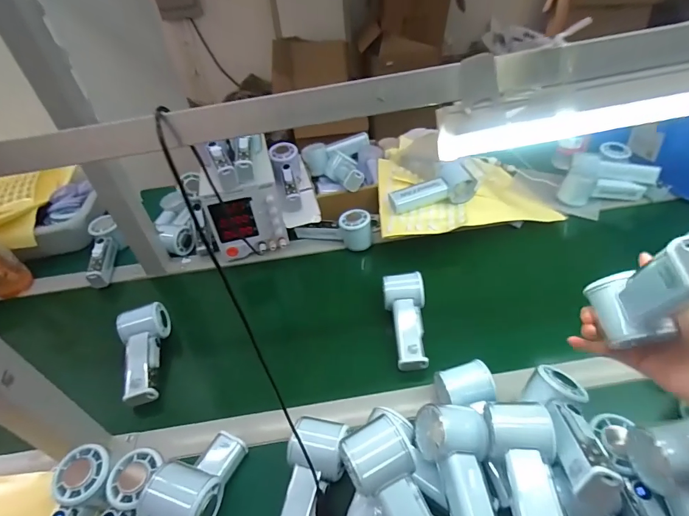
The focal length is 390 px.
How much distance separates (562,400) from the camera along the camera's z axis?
1.383 ft

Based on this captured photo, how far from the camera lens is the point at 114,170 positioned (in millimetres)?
622

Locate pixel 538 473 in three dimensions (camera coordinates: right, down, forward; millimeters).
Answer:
(179, 200, 356)

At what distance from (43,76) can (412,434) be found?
0.62 metres

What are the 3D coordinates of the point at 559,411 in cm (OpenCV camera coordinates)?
(22.6, 16.1, 40.6)

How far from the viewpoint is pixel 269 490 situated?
46.9 cm

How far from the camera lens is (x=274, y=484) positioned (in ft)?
1.56

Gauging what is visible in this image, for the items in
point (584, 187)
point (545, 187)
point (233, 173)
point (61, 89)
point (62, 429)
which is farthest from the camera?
point (545, 187)

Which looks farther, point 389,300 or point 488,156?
point 488,156

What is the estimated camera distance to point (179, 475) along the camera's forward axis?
37.3cm

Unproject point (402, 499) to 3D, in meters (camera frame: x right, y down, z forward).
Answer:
(0.052, 0.218, 0.347)

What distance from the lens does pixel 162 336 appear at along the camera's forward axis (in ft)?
1.98

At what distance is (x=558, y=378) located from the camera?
1.452ft

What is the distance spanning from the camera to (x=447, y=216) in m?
0.69

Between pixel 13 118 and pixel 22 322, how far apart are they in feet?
1.75

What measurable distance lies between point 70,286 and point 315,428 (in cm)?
64.5

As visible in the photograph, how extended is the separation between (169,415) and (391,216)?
0.69m

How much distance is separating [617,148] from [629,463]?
2.288 ft

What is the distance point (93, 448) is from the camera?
42.2cm

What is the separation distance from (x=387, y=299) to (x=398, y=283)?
0.03m

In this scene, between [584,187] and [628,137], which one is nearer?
[584,187]

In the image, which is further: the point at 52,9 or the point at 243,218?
the point at 52,9

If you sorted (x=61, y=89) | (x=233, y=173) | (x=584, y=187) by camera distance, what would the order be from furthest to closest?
1. (x=584, y=187)
2. (x=233, y=173)
3. (x=61, y=89)
